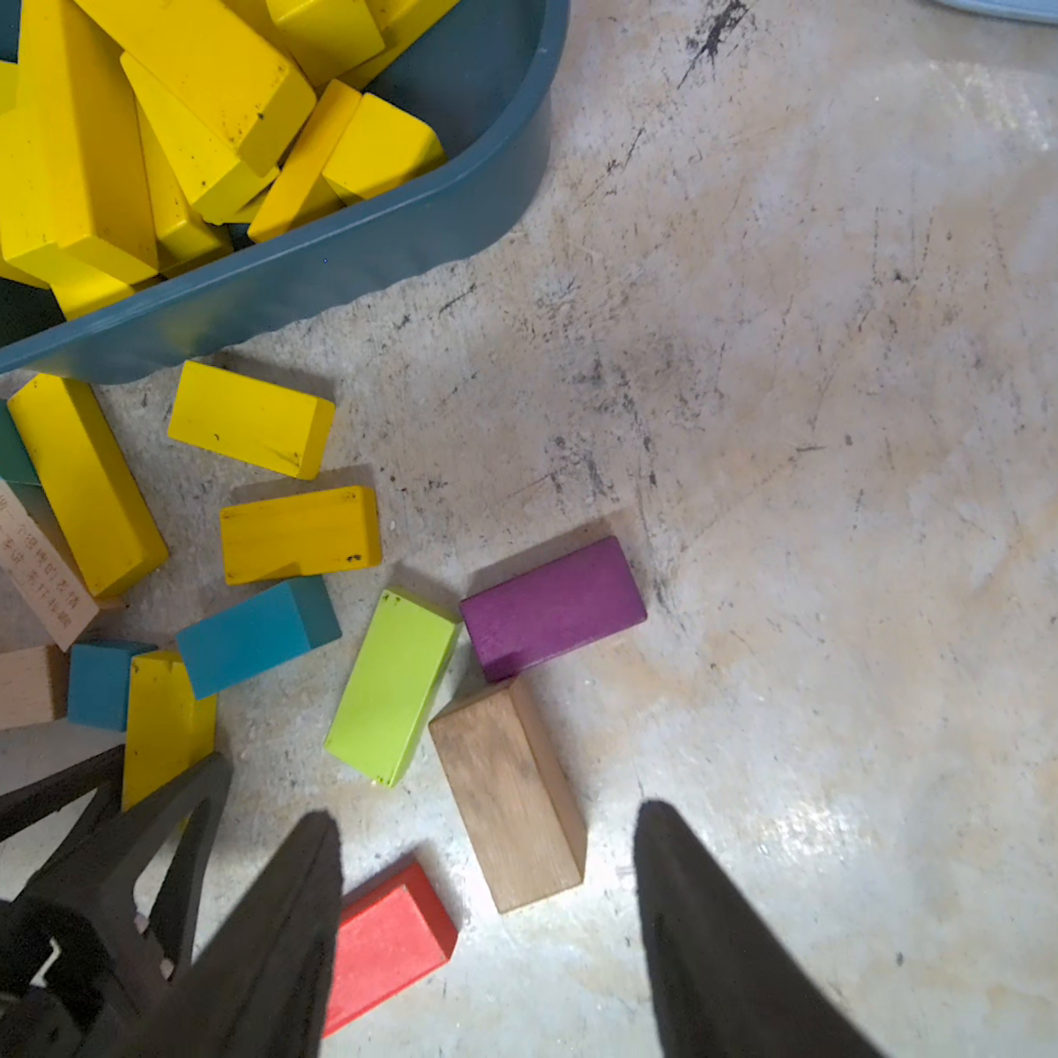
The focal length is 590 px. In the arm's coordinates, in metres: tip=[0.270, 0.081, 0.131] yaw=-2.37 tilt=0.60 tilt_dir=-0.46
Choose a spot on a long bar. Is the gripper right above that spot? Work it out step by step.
Long bar: at (87, 484)
Going straight down, the gripper lands at: (557, 707)
Offset right in the image ≈ -0.188 m
Offset up in the image ≈ 0.078 m
Image right, in the arm's axes = (cos(yaw), sin(yaw)) = (cos(-2.37), sin(-2.37)) = (-0.717, -0.697)
Image up, in the arm's axes = (-sin(yaw), cos(yaw)) = (0.697, -0.717)
Move = offset right × image right + offset up × image up = -0.188 × (-0.717, -0.697) + 0.078 × (0.697, -0.717) = (0.189, 0.075) m
New position = tip + move = (0.270, 0.081) + (0.189, 0.075) = (0.459, 0.156) m
Length of the move = √(0.189² + 0.075²) = 0.203 m
Lined up (within 0.02 m)? 0.203 ≥ 0.02, so no
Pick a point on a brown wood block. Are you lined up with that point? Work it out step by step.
Brown wood block: at (509, 786)
Going straight down, the gripper lands at: (557, 707)
Offset right in the image ≈ -0.013 m
Offset up in the image ≈ -0.018 m
Image right, in the arm's axes = (cos(yaw), sin(yaw)) = (cos(-2.37), sin(-2.37)) = (-0.717, -0.697)
Image up, in the arm's axes = (-sin(yaw), cos(yaw)) = (0.697, -0.717)
Move = offset right × image right + offset up × image up = -0.013 × (-0.717, -0.697) + (-0.018) × (0.697, -0.717) = (-0.003, 0.022) m
New position = tip + move = (0.270, 0.081) + (-0.003, 0.022) = (0.267, 0.103) m
Length of the move = √((-0.003)² + 0.022²) = 0.022 m
Lined up (within 0.02 m)? 0.022 ≥ 0.02, so no
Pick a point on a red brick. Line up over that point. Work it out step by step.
Red brick: at (390, 942)
Going straight down, the gripper lands at: (557, 707)
Offset right in the image ≈ -0.059 m
Offset up in the image ≈ -0.076 m
Image right, in the arm's axes = (cos(yaw), sin(yaw)) = (cos(-2.37), sin(-2.37)) = (-0.717, -0.697)
Image up, in the arm's axes = (-sin(yaw), cos(yaw)) = (0.697, -0.717)
Move = offset right × image right + offset up × image up = -0.059 × (-0.717, -0.697) + (-0.076) × (0.697, -0.717) = (-0.011, 0.096) m
New position = tip + move = (0.270, 0.081) + (-0.011, 0.096) = (0.259, 0.177) m
Length of the move = √((-0.011)² + 0.096²) = 0.097 m
Lined up before the move (within 0.02 m)? 0.097 ≥ 0.02, so no
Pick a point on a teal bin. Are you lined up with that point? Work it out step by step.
Teal bin: at (269, 294)
Going straight down, the gripper lands at: (557, 707)
Offset right in the image ≈ -0.090 m
Offset up in the image ≈ 0.131 m
Image right, in the arm's axes = (cos(yaw), sin(yaw)) = (cos(-2.37), sin(-2.37)) = (-0.717, -0.697)
Image up, in the arm's axes = (-sin(yaw), cos(yaw)) = (0.697, -0.717)
Move = offset right × image right + offset up × image up = -0.090 × (-0.717, -0.697) + 0.131 × (0.697, -0.717) = (0.156, -0.031) m
New position = tip + move = (0.270, 0.081) + (0.156, -0.031) = (0.426, 0.050) m
Length of the move = √(0.156² + (-0.031)²) = 0.159 m
Lined up (within 0.02 m)? 0.159 ≥ 0.02, so no
